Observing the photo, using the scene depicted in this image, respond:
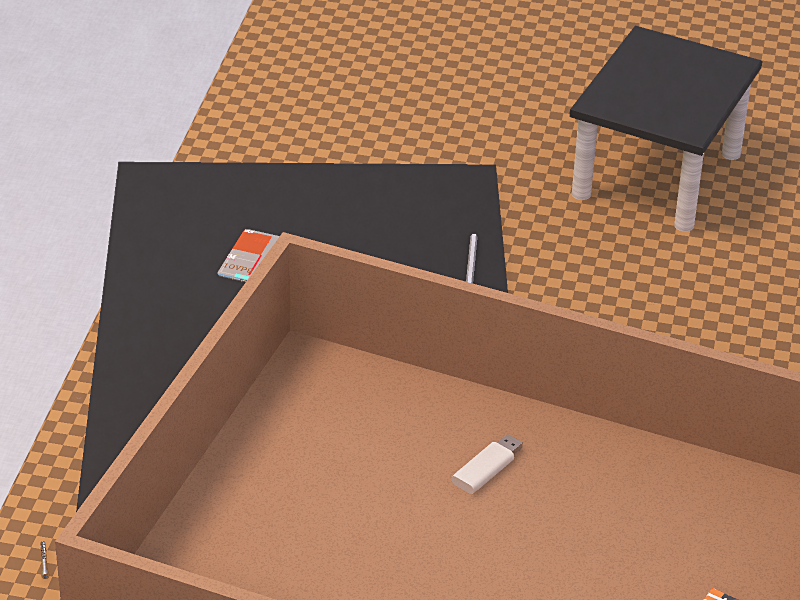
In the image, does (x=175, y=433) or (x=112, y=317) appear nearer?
(x=175, y=433)

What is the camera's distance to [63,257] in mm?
2543

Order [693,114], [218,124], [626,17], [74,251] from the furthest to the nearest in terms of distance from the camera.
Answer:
1. [74,251]
2. [626,17]
3. [218,124]
4. [693,114]

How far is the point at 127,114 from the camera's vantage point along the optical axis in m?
2.759

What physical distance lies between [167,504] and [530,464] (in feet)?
0.729

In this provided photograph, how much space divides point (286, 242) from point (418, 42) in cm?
37.3

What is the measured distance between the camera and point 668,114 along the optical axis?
1.585 m

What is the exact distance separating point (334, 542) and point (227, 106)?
464 mm

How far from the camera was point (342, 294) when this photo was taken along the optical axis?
147.2 centimetres

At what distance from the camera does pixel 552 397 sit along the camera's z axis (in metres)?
1.456

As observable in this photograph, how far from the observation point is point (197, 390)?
1376 mm

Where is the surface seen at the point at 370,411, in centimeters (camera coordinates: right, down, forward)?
(-1.8, 7.0, 145.0)

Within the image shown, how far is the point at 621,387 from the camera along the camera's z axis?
1429mm

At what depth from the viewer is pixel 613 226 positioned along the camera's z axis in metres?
1.613

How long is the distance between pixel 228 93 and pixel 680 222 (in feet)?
1.175

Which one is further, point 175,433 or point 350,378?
point 350,378

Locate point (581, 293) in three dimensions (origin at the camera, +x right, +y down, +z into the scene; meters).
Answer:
(0.122, -0.004, 1.555)
